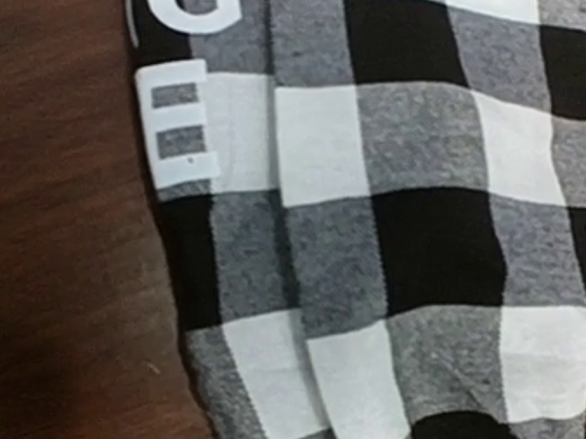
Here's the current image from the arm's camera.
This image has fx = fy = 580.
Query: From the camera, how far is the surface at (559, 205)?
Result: Looks like 0.185 metres.
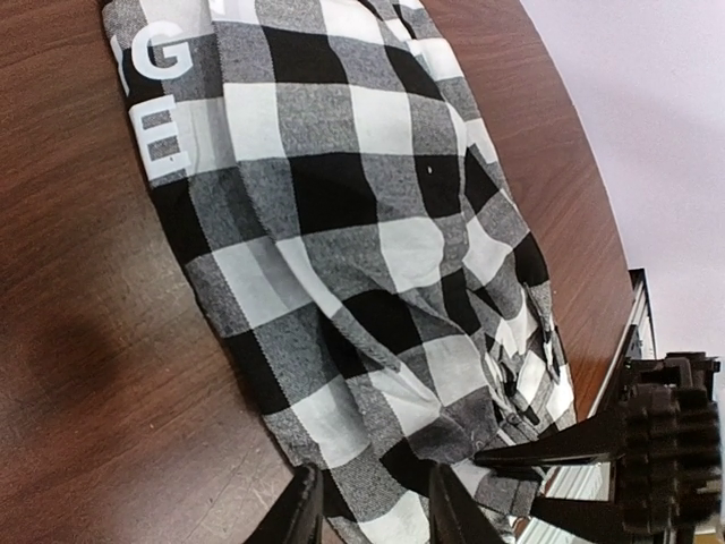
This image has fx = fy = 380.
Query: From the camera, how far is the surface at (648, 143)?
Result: Looks like 0.432 metres.
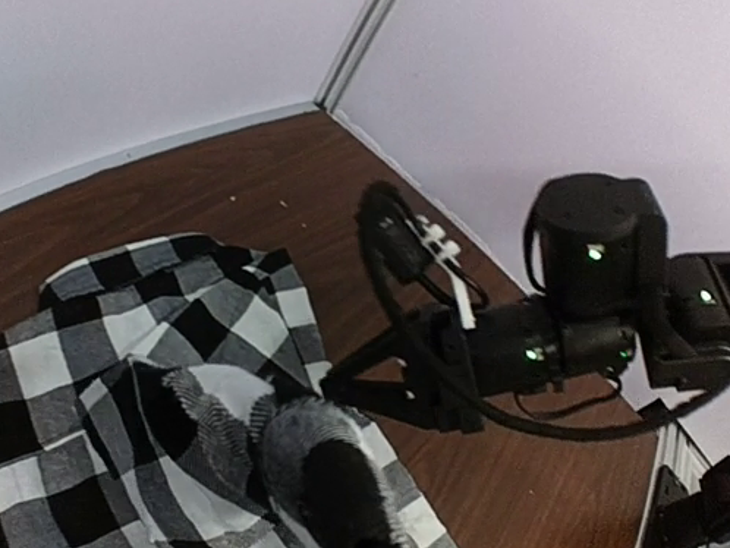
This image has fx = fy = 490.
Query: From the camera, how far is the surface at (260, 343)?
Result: Looks like 0.384 metres.
